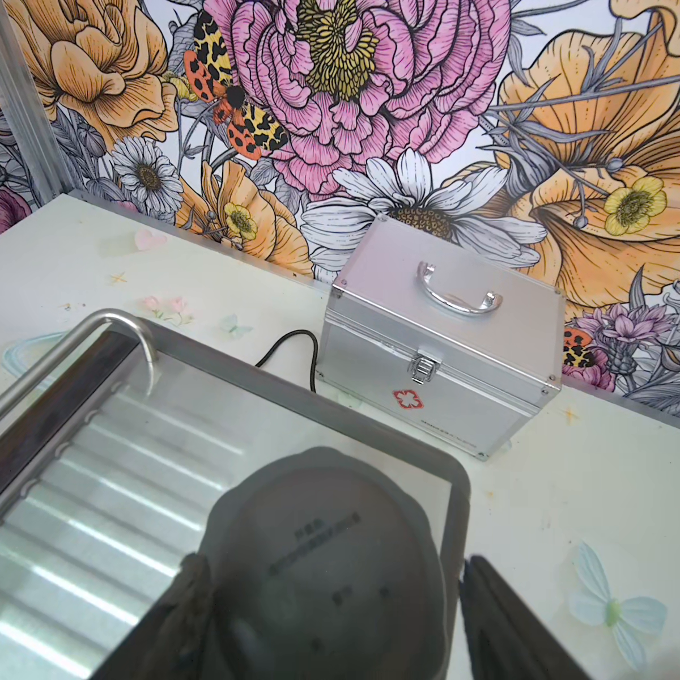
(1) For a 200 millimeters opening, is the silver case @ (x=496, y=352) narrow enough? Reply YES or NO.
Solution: NO
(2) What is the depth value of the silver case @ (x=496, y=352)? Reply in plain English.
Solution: Along the camera's viewing axis, the silver case @ (x=496, y=352) is 400 millimeters out.
